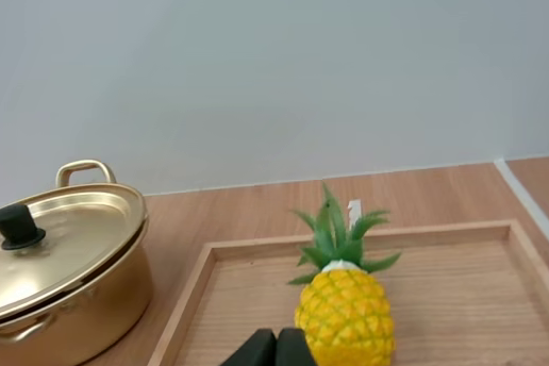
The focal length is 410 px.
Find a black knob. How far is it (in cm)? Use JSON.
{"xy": [14, 220], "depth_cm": 27.8}
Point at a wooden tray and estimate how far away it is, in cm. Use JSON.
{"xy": [496, 352], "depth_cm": 24.7}
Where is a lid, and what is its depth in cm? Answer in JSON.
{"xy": [47, 240], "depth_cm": 29.0}
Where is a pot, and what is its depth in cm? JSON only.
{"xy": [68, 279], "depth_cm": 25.1}
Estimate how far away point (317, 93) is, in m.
0.424
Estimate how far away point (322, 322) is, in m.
0.213
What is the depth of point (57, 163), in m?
0.478
